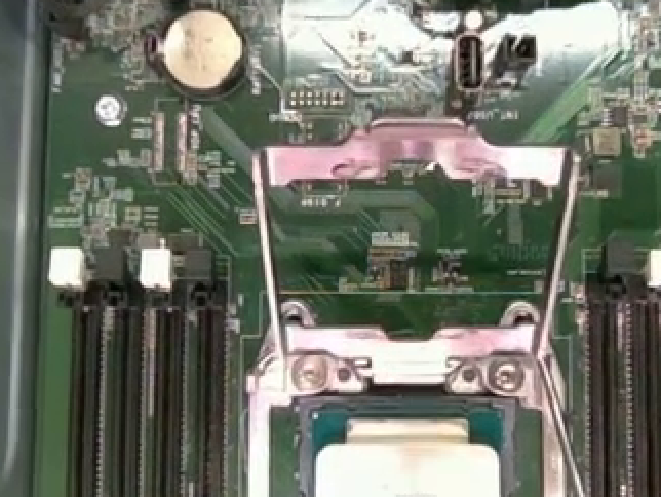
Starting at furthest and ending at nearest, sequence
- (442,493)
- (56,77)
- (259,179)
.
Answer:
1. (56,77)
2. (442,493)
3. (259,179)

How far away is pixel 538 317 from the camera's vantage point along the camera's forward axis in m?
0.196

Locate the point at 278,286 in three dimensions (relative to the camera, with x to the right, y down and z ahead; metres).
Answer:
(-0.012, 0.009, 0.194)

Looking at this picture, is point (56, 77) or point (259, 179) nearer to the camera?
point (259, 179)

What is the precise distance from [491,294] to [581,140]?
45 mm

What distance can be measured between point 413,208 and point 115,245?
74 mm

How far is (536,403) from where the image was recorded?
0.634ft

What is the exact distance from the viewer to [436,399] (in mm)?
192

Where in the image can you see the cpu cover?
(413, 159)

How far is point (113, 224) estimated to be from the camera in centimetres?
20.5

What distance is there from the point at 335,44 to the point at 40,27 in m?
0.074

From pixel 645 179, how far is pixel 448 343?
0.064 m

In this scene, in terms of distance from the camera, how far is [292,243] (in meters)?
0.202

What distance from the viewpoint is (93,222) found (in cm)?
20.5

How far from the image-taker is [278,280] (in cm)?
19.4

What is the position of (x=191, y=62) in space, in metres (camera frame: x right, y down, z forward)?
(-0.034, -0.046, 0.200)

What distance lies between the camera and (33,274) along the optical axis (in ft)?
0.663

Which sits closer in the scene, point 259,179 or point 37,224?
point 259,179
